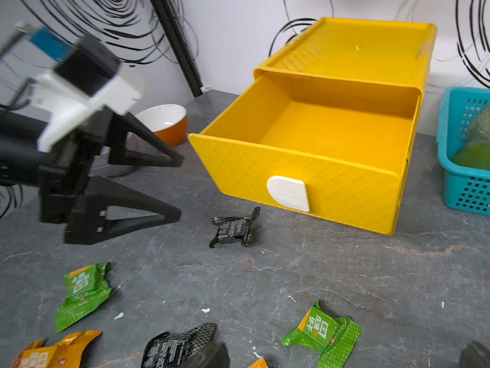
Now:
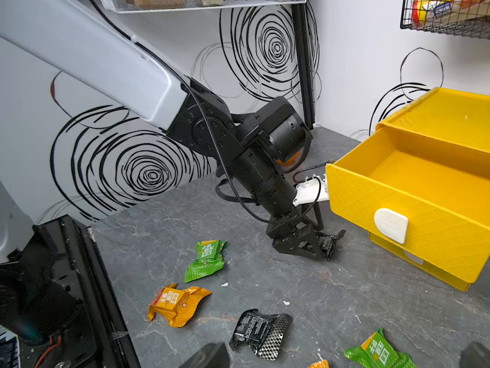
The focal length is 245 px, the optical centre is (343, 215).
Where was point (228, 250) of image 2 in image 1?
[116, 271]
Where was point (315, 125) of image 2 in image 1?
[204, 89]
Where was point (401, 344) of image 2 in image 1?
[340, 309]
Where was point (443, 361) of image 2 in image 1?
[382, 309]
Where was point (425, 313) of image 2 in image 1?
[359, 268]
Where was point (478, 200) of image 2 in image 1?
[385, 140]
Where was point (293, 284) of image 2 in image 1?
[210, 285]
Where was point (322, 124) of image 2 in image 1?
[212, 86]
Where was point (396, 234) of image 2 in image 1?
[298, 203]
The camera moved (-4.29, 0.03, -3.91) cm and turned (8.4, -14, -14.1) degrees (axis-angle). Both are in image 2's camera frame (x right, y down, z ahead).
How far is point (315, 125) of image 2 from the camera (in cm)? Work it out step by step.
In image 1: (204, 89)
Lens distortion: small, but non-square pixels can throw off triangulation
Depth: about 95.3 cm
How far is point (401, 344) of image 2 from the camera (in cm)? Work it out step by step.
In image 1: (340, 309)
Lens distortion: small, but non-square pixels can throw off triangulation
Depth: about 34.3 cm
